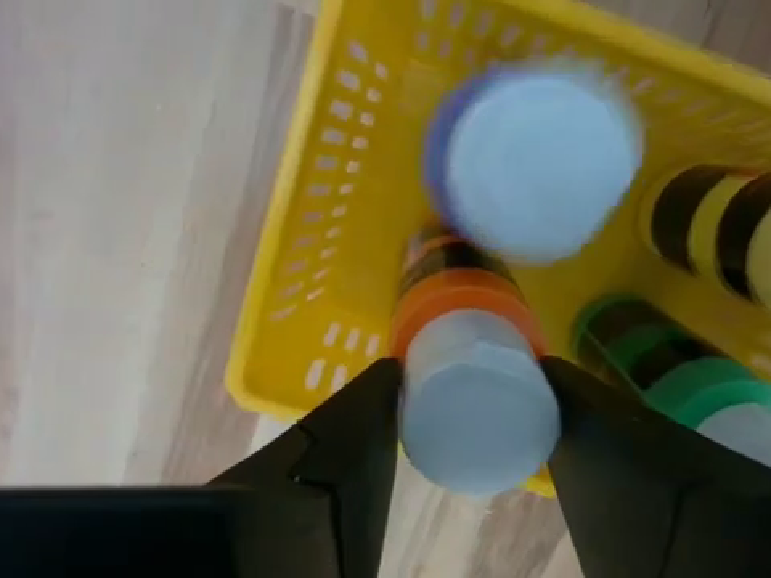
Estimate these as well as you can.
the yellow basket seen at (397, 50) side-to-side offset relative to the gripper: Left 0.7in
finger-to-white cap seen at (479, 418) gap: 1.0in
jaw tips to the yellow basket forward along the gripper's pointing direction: 2.7in
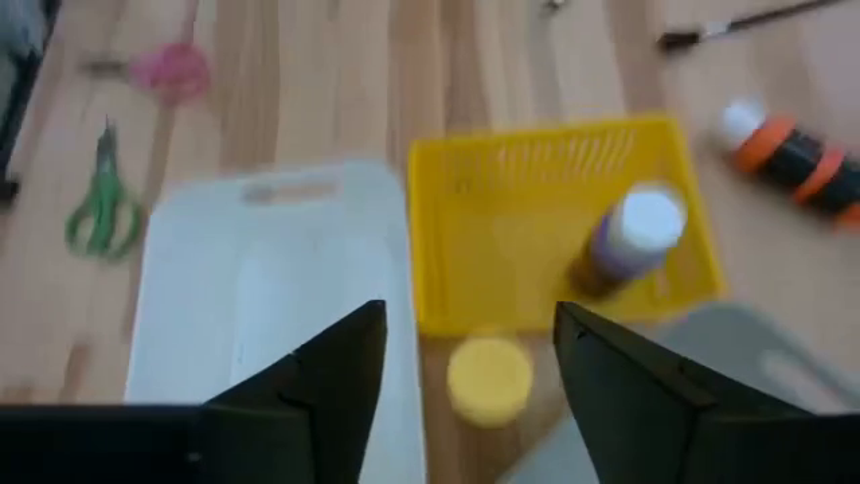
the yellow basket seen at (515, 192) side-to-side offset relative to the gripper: Right 1.8in
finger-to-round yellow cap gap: 2.7in
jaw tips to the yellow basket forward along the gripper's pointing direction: 7.6in
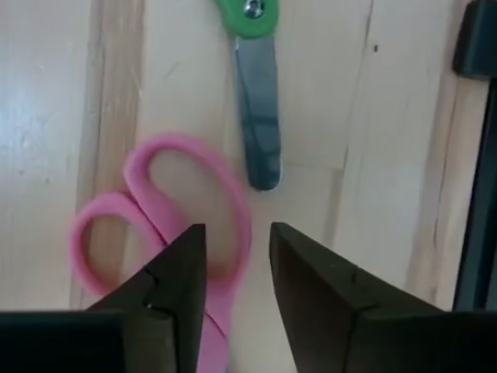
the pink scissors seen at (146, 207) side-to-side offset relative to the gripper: Left 1.2in
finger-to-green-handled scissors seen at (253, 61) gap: 2.2in
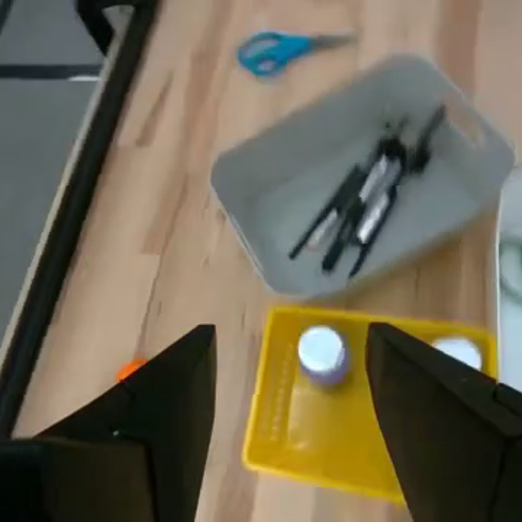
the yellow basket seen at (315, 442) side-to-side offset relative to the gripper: Right 1.4in
